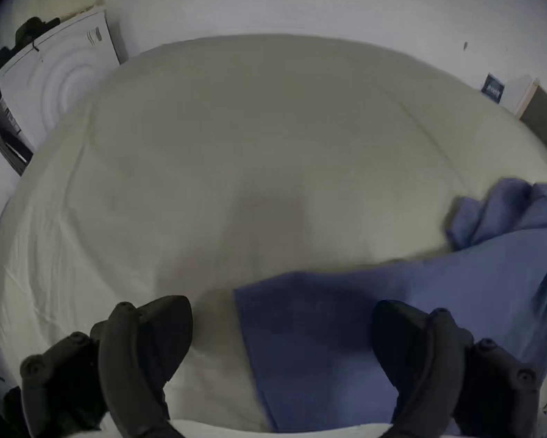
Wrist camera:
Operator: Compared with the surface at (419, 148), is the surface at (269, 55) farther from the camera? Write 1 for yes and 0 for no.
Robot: 1
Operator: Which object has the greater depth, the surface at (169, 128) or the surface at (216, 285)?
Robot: surface at (169, 128)
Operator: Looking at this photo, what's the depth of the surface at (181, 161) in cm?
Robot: 14.7
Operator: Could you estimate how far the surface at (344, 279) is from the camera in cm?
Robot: 10.1
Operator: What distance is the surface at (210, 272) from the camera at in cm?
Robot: 10.4
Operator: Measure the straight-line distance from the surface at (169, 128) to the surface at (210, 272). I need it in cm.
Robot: 16.0
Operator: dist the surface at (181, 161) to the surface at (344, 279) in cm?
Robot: 14.8
